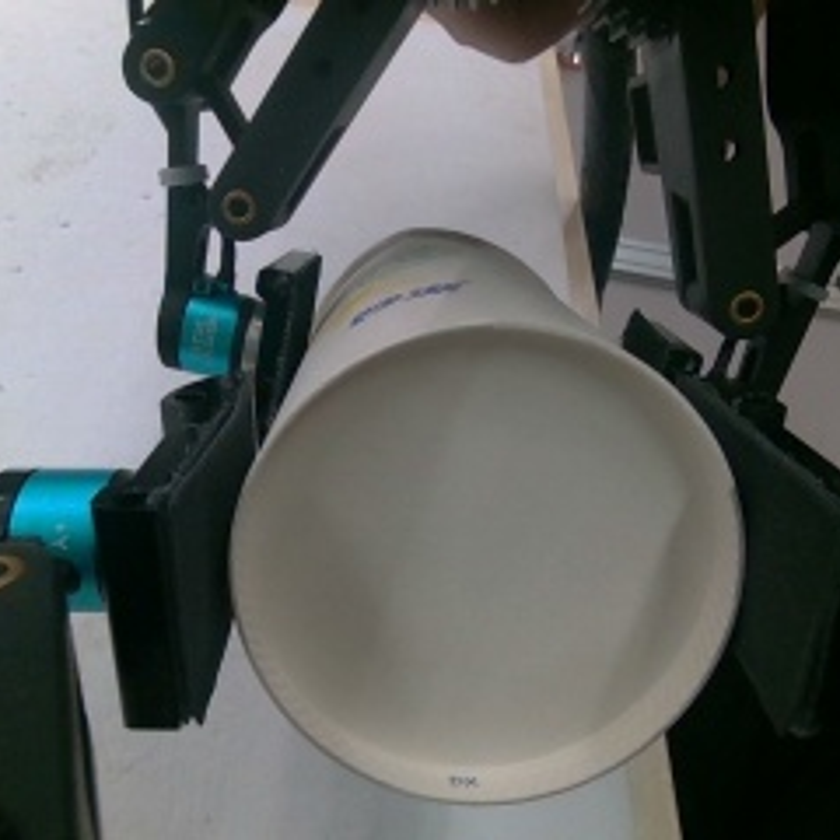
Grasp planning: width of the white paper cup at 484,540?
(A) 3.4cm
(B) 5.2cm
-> (B)
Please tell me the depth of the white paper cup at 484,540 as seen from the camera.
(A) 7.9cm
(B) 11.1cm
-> (A)
